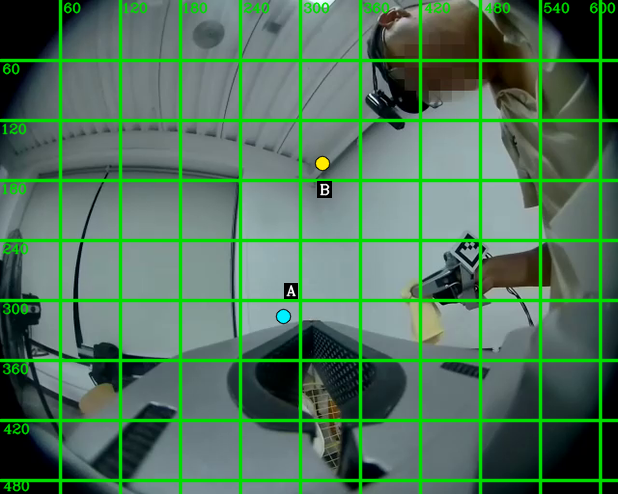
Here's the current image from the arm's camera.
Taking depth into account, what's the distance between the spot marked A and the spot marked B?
about 1.87m
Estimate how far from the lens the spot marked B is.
about 1.74m
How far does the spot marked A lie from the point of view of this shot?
about 1.31m
